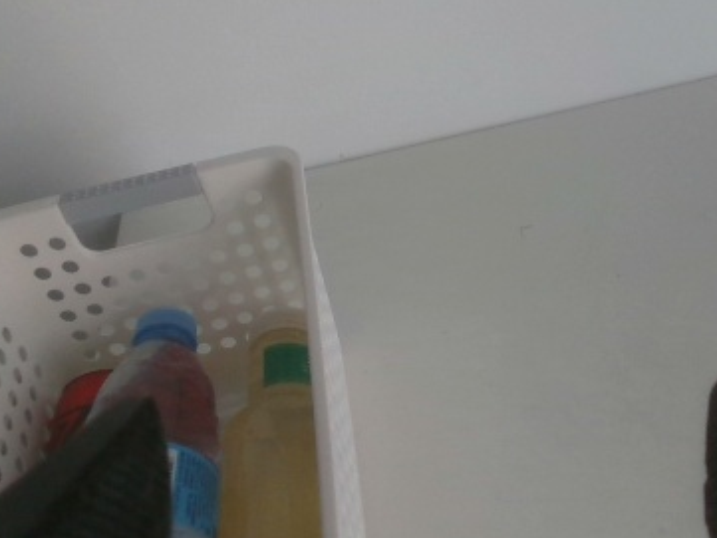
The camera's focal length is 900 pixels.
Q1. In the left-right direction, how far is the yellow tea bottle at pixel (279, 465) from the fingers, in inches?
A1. That's 2.6 in left.

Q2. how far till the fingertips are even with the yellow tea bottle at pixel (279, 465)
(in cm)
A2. About 24.1 cm.

